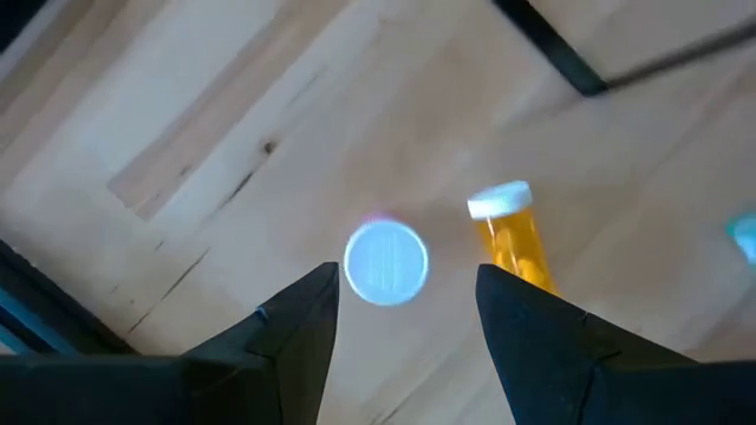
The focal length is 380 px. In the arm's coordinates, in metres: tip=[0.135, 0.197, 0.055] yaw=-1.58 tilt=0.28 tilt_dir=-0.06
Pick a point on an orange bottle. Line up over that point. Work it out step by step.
Orange bottle: at (517, 240)
Going straight down, the gripper lands at: (412, 274)
Gap right in the image ≈ 0.051 m
Gap up in the image ≈ 0.004 m
Image right, in the arm's axes = (cos(yaw), sin(yaw)) = (cos(-1.58), sin(-1.58)) = (-0.009, -1.000)
Image up, in the arm's axes = (-sin(yaw), cos(yaw)) = (1.000, -0.009)
Move = gap right × image right + gap up × image up = 0.051 × (-0.009, -1.000) + 0.004 × (1.000, -0.009) = (0.004, -0.051) m
New position = tip + move = (0.135, 0.197) + (0.004, -0.051) = (0.139, 0.146) m
Length of the move = √(0.004² + (-0.051)²) = 0.051 m
Lined up already (within 0.02 m)? 0.051 ≥ 0.02, so no
